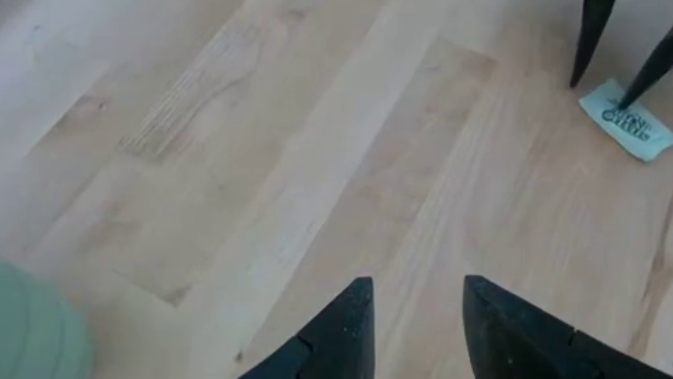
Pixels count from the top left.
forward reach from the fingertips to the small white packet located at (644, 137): 20 centimeters.
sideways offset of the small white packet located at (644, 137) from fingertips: Right 17 centimeters.
